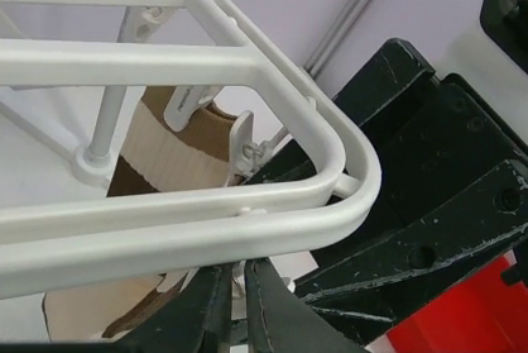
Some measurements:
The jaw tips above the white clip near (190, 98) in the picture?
No.
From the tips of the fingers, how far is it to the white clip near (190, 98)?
3.8 in away.
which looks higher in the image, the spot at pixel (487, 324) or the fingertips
In the image, the fingertips appear higher than the spot at pixel (487, 324).
